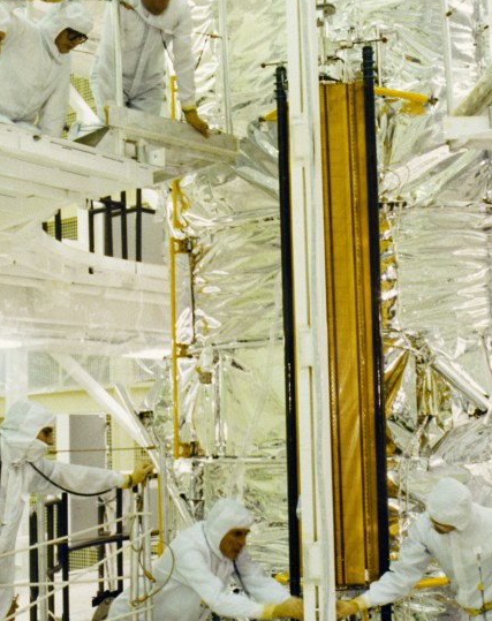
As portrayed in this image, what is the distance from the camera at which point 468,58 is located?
523 centimetres

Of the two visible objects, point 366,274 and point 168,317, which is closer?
point 366,274

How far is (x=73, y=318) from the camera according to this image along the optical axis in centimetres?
731

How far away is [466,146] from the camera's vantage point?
190 inches

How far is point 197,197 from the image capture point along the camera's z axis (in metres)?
5.69

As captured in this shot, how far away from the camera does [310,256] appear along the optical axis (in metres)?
3.51

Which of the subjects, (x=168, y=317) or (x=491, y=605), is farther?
(x=168, y=317)

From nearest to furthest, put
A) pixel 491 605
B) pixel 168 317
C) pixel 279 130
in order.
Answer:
1. pixel 491 605
2. pixel 279 130
3. pixel 168 317

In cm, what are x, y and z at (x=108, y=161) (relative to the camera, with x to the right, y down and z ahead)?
(-63, -68, 452)

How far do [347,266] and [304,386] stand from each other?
1.62 m

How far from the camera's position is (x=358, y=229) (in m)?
5.01

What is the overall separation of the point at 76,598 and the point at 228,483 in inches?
155

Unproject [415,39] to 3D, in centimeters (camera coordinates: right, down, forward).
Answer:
(90, -144, 526)

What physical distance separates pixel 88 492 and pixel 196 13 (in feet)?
9.59

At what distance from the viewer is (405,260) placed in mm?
5097

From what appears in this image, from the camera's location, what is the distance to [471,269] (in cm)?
503

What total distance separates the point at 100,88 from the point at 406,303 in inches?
73.9

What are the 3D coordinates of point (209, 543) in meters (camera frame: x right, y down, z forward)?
(-0.18, 1.12, 4.67)

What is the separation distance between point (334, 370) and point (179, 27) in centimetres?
187

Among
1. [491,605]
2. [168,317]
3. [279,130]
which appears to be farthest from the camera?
[168,317]

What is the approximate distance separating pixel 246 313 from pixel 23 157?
65.8 inches

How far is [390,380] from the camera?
500cm
